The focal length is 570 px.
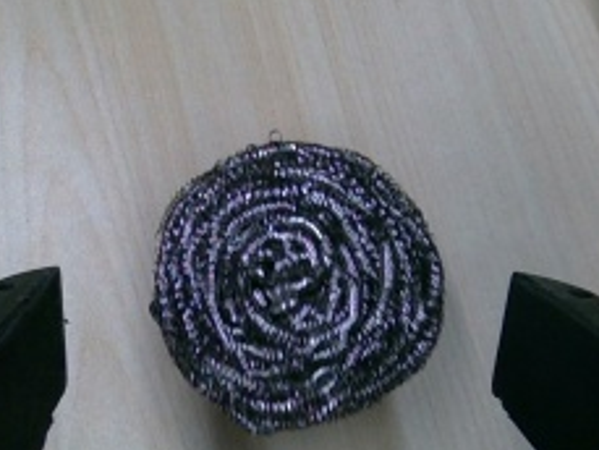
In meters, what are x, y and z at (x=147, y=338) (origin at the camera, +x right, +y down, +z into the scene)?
(-0.039, 0.029, 0.140)

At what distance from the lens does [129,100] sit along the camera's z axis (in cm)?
15.3

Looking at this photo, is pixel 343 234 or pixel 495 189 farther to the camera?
pixel 495 189

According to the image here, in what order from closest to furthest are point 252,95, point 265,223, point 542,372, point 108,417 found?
point 542,372, point 265,223, point 108,417, point 252,95

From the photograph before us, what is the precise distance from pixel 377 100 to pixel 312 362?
0.082m

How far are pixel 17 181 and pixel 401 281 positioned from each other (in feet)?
0.342

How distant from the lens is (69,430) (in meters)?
0.133

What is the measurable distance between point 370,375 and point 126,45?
4.39 inches

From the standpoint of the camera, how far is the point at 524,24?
0.542 feet

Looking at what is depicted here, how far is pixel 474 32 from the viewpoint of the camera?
16.4 centimetres

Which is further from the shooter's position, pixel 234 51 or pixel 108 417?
pixel 234 51

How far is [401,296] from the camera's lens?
4.26 inches

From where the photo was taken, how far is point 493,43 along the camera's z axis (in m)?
0.164

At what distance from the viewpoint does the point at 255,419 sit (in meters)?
0.104

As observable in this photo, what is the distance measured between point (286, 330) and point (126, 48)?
0.098 meters

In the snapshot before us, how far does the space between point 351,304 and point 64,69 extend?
0.349ft

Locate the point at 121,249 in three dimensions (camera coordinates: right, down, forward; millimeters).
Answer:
(-46, 6, 144)

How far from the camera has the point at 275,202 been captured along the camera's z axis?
110 mm

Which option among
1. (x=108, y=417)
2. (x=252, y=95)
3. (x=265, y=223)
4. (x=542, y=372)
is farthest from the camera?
(x=252, y=95)

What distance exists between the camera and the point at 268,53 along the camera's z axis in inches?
6.26

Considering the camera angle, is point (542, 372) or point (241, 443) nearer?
point (542, 372)

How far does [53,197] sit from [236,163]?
6.1 cm

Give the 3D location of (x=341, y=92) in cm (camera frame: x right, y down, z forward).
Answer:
(1.1, -3.5, 15.8)
